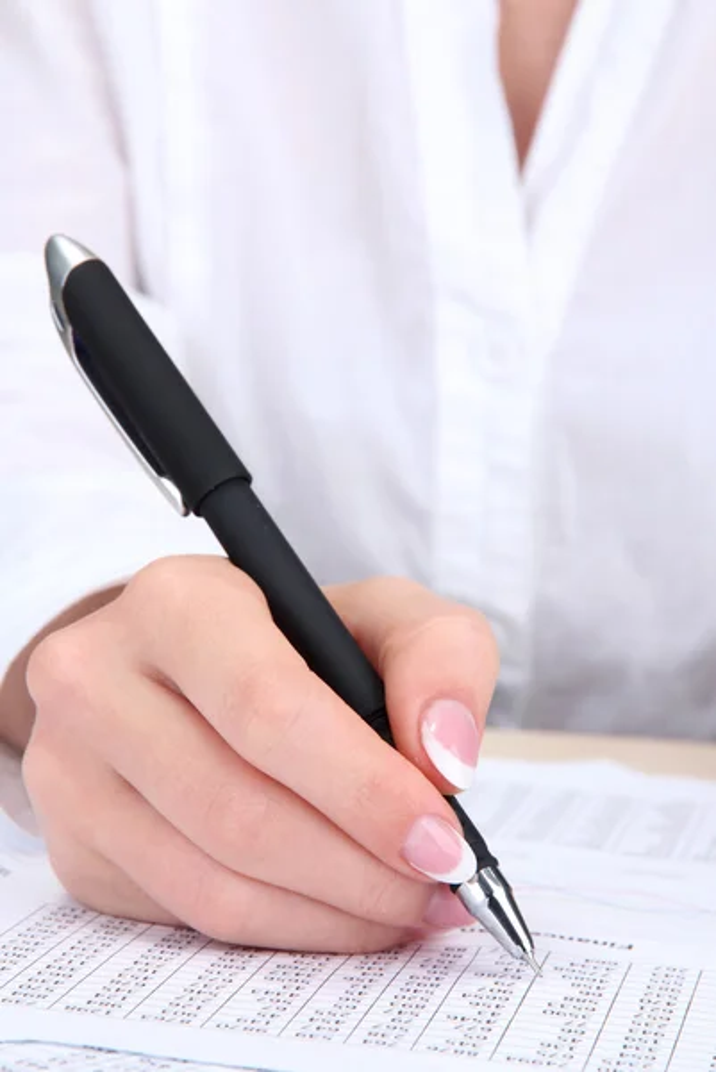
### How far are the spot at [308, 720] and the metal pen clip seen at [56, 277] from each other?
3.4 inches

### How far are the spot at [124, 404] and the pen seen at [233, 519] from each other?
1.0 inches

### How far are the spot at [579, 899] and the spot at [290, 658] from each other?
2.7 inches

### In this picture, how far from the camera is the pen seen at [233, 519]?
12.5 inches

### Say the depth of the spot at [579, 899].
13.1 inches

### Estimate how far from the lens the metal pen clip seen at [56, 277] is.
13.0 inches

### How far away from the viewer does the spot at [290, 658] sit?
11.9 inches

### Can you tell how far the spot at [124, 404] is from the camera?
12.7 inches

